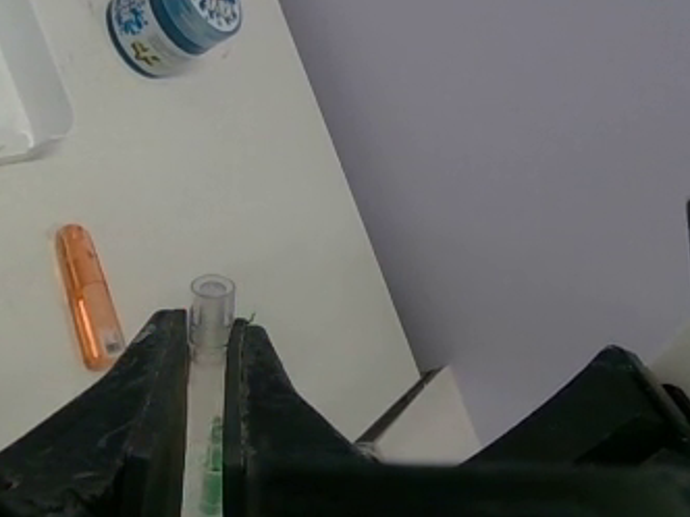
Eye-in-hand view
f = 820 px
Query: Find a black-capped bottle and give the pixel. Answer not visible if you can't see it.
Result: not visible
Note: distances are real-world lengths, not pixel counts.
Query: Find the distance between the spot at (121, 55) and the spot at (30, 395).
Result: 25.4 centimeters
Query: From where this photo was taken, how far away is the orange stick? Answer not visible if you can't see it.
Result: 44.7 centimeters
